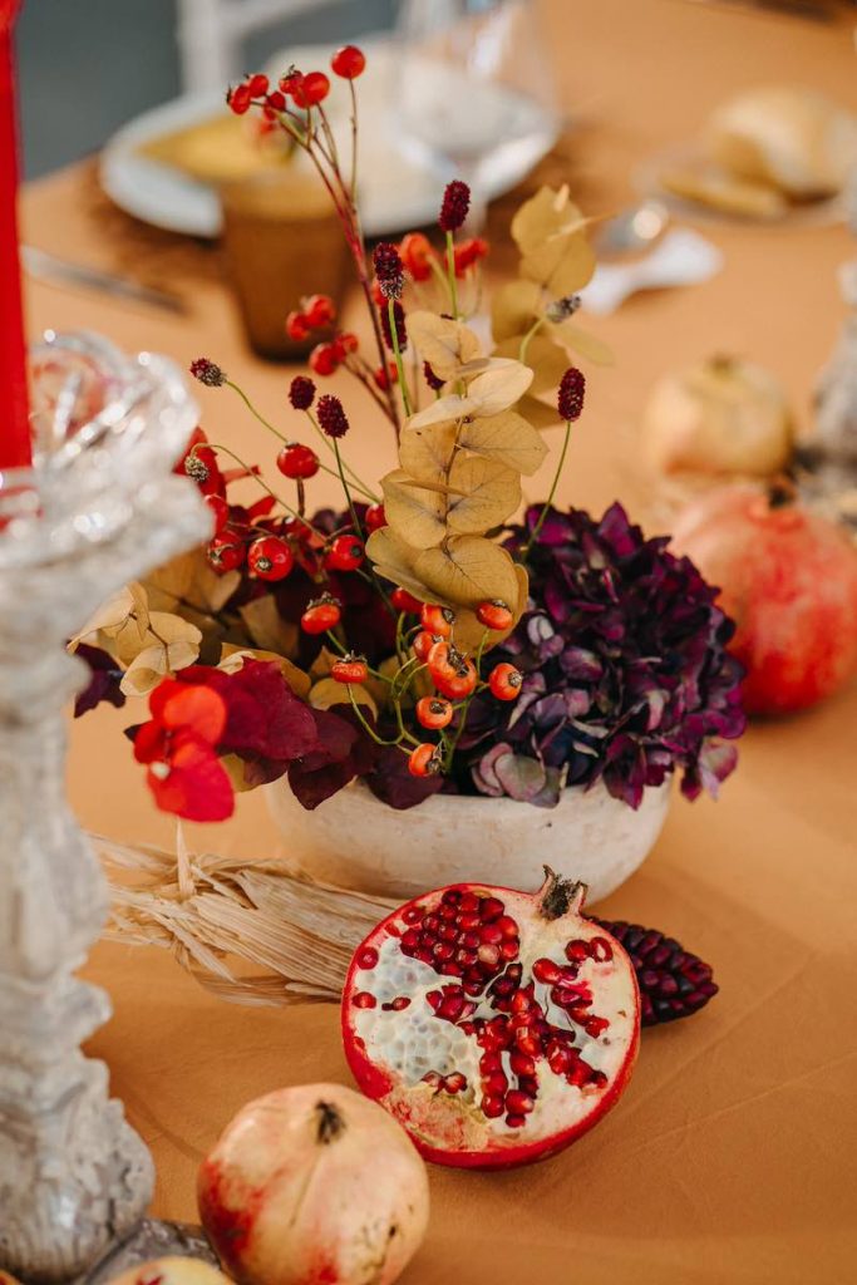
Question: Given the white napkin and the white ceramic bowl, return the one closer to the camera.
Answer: The white ceramic bowl

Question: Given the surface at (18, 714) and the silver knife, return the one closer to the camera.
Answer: The surface at (18, 714)

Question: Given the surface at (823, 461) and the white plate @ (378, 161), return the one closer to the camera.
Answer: The surface at (823, 461)

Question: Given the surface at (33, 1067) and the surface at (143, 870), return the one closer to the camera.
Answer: The surface at (33, 1067)

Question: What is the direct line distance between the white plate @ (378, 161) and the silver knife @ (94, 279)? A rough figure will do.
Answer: Around 20 centimeters

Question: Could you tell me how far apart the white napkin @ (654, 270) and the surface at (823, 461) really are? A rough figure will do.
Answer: Around 23 centimeters

